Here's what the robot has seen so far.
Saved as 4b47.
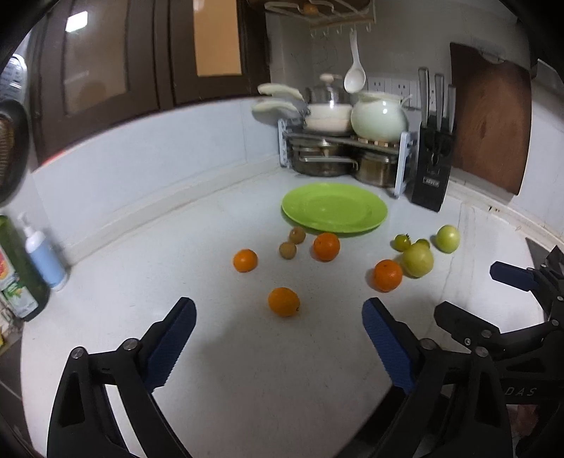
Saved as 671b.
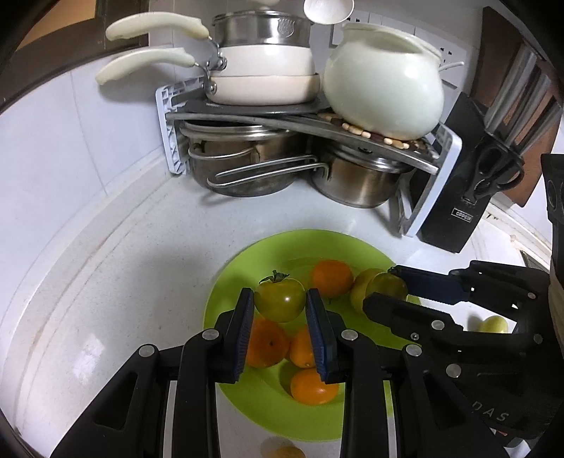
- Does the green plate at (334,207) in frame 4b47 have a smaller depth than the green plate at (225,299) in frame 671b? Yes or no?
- no
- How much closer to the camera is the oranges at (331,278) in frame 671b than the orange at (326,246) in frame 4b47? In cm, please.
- 11.2 centimeters
